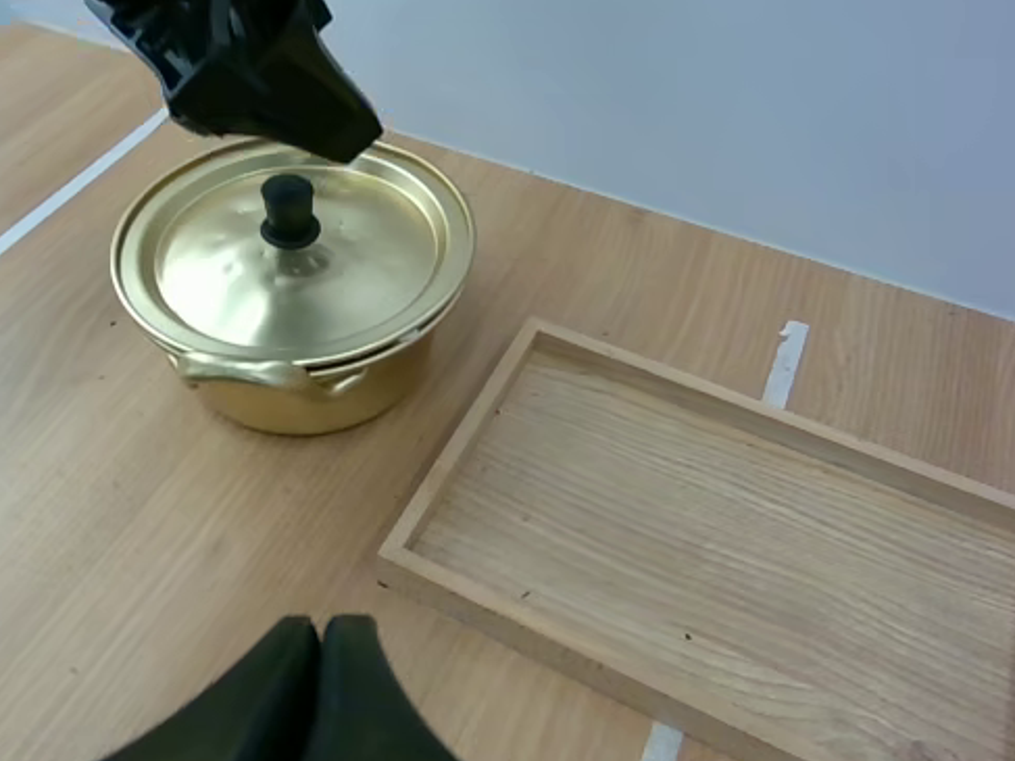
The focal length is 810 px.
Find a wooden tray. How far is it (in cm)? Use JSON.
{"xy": [849, 614], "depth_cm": 33.6}
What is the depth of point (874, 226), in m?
0.453
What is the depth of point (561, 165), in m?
0.522
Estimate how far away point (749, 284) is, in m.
0.470
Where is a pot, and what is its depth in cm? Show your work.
Location: (292, 278)
Edges: (116, 282), (460, 293)
Size in pixels = sqrt((460 - 116)^2 + (293 - 282)^2) = 344 px
Actual size ≈ 15.6 cm
Depth = focal length * actual size / size in pixels = 810 * 15.6 / 344 = 36.7 cm
